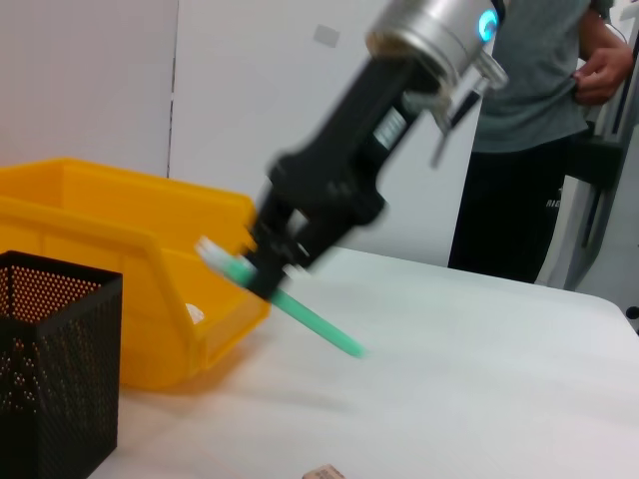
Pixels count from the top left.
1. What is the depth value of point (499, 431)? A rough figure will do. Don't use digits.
Forty-three centimetres.
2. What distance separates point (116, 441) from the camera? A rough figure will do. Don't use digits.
Thirty-six centimetres.
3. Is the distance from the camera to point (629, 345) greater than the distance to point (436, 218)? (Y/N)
N.
